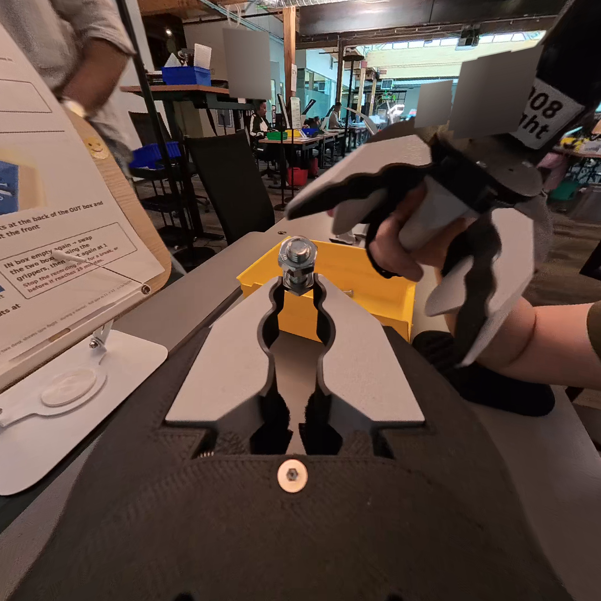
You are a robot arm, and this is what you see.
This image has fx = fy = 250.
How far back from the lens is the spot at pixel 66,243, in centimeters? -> It's 27.5 centimeters away.
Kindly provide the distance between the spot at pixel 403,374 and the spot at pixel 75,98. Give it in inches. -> About 41.8 inches.
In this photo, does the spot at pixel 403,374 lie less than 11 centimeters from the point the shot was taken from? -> yep
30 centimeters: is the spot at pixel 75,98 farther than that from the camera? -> yep
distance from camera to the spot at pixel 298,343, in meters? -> The camera is 0.447 meters from the spot at pixel 298,343.
